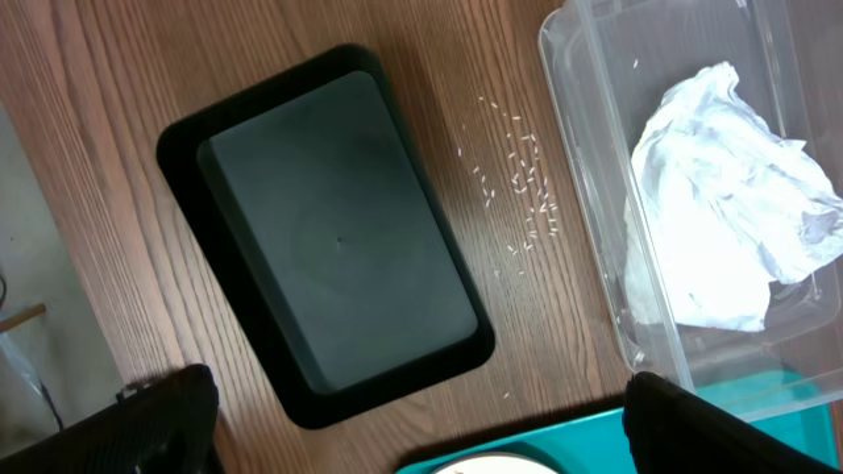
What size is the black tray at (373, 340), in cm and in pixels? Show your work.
True span: about 28.5 cm
Edge pixels: (257, 84), (391, 399)
Span in pixels = sqrt((391 - 257)^2 + (399 - 84)^2) = 342 px
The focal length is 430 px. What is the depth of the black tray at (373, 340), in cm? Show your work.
Depth = focal length * true span / span in pixels = 430 * 28.5 / 342 = 35.8 cm
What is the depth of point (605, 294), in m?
0.377
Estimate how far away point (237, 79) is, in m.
0.356
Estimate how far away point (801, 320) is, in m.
0.373
